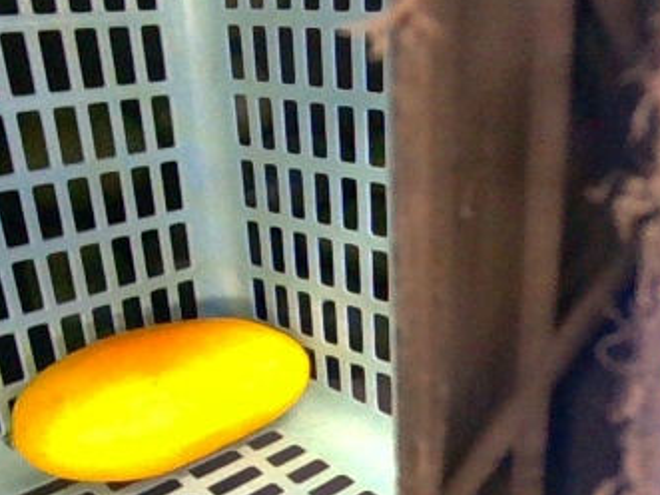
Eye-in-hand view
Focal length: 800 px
### what depth is the wall near [206, 36] at
Use cm.
33.4 centimeters

### I want to know how far the spot at pixel [343, 402] is from the camera. Use cm.
34.1 centimeters

### Depth of the spot at pixel [160, 430] from the viewer? Use cm.
30.8 centimeters

### If I'm looking through this camera, how far away is the spot at pixel [212, 448]? Use cm.
32.2 centimeters

### At what distance from the camera does the spot at pixel [373, 392] appear? Use cm.
32.9 centimeters

### the camera and the spot at pixel [244, 202] more than 50 centimeters apart? Answer yes or no.
no

### What's the distance from my viewpoint to the spot at pixel [312, 228]? Use cm.
32.7 centimeters

### The spot at pixel [310, 20] is less than 46 centimeters from camera, true? Answer yes or no.
yes

